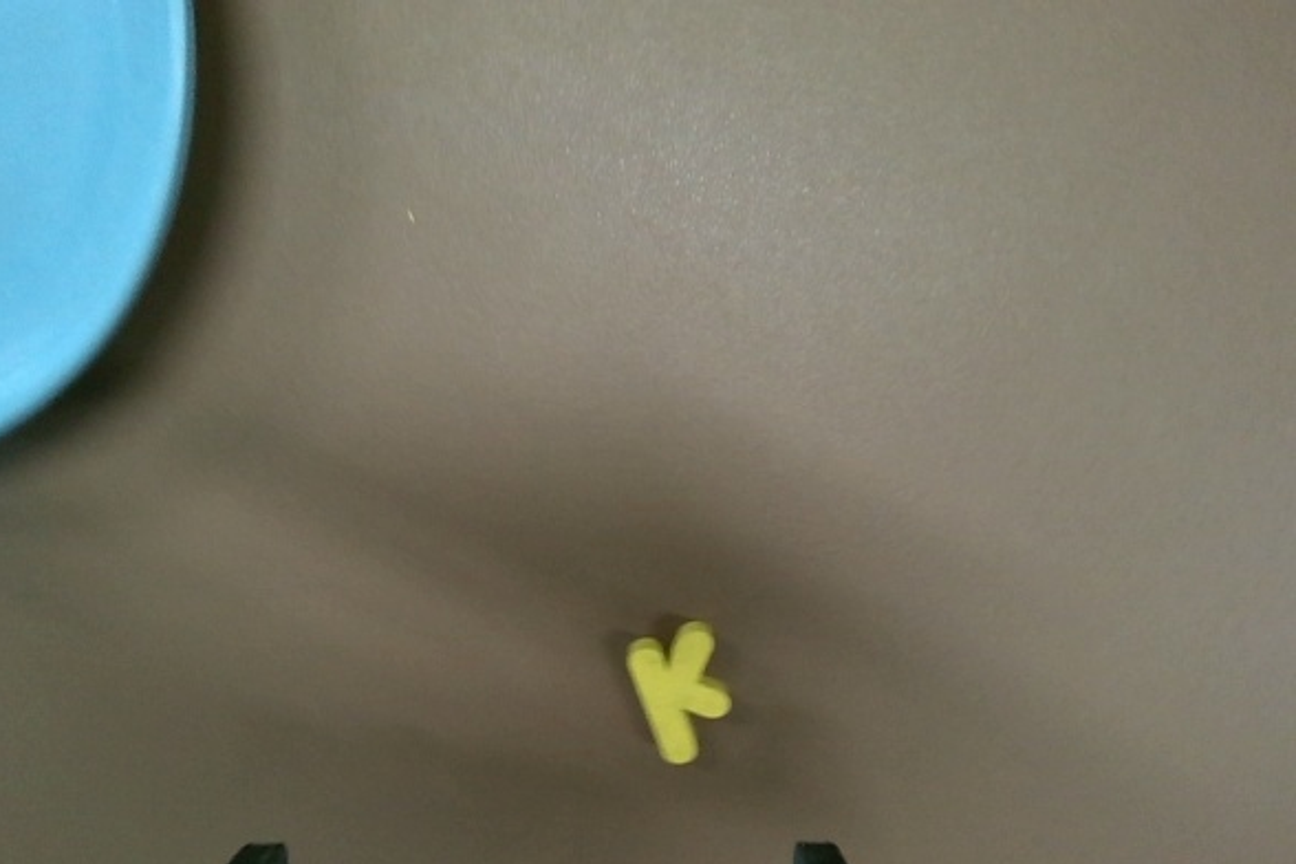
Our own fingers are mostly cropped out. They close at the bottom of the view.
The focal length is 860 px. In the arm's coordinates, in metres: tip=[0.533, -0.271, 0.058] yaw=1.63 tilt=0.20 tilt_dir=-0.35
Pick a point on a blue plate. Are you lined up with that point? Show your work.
Blue plate: at (49, 109)
Spot straight below the gripper: (577, 706)
Gap right in the picture ~ -0.117 m
Gap up in the picture ~ 0.149 m
Picture right, in the arm's axes = (cos(yaw), sin(yaw)) = (cos(1.63), sin(1.63)) = (-0.059, 0.998)
Picture up, in the arm's axes = (-sin(yaw), cos(yaw)) = (-0.998, -0.059)
Move = gap right * picture right + gap up * picture up = -0.117 * (-0.059, 0.998) + 0.149 * (-0.998, -0.059) = (-0.142, -0.126) m
New position = tip + move = (0.533, -0.271) + (-0.142, -0.126) = (0.391, -0.397) m
Distance to move = sqrt((-0.142)**2 + (-0.126)**2) = 0.190 m
Lined up (within 0.02 m)? 0.190 >= 0.02, so no
